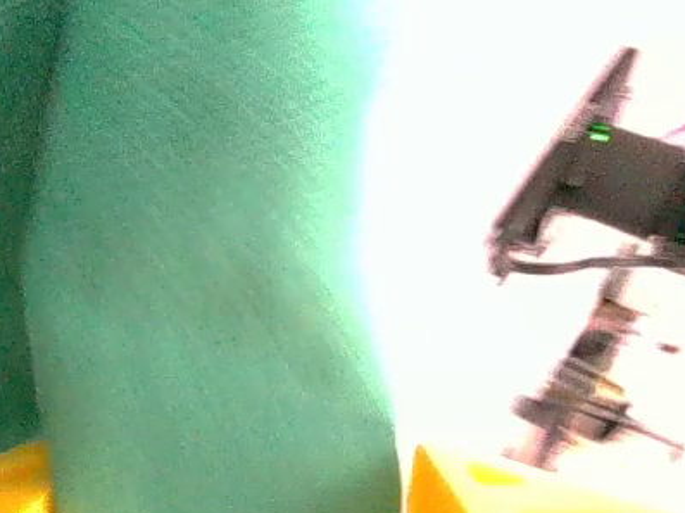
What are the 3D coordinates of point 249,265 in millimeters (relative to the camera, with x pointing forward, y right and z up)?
(76, -11, -1)

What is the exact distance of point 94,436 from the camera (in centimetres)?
7.4

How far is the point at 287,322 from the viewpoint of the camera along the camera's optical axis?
3.08 inches

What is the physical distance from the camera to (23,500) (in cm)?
6.9

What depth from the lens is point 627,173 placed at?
416 millimetres

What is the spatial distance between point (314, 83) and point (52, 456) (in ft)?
0.171

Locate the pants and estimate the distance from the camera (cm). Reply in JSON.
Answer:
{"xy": [192, 237], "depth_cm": 7.5}

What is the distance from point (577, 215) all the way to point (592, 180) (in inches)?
0.99

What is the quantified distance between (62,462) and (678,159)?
415mm

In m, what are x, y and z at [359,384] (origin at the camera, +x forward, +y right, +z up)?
(0.082, 0.002, -0.015)

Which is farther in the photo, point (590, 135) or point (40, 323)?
point (590, 135)

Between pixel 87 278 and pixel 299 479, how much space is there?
0.111ft

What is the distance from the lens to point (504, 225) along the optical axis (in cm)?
39.5

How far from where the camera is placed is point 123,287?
75 mm

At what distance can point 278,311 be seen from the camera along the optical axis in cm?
7.8

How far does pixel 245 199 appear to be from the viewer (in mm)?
75

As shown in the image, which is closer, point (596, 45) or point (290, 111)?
point (290, 111)
